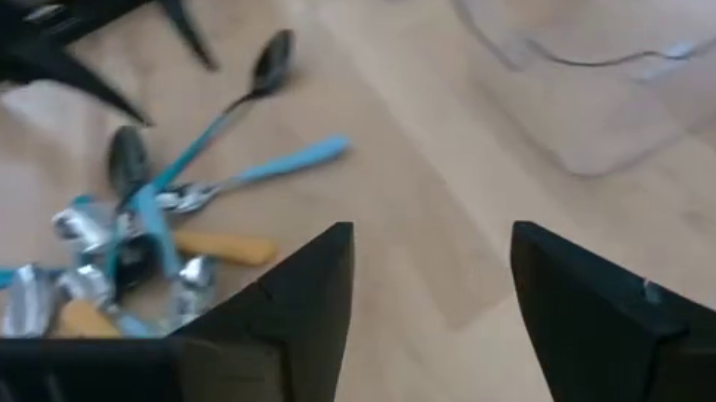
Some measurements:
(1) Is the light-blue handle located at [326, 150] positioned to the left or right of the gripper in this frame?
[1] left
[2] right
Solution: 1
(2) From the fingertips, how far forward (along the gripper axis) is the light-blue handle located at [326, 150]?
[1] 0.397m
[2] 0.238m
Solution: 2
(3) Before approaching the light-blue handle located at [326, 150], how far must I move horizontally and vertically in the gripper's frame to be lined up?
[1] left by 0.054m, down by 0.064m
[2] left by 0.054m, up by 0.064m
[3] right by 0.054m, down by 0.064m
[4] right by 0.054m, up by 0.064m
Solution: 1
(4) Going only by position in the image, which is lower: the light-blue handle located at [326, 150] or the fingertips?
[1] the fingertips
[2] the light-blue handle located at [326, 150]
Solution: 1
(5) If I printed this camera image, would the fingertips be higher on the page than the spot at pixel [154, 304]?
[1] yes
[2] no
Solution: 1
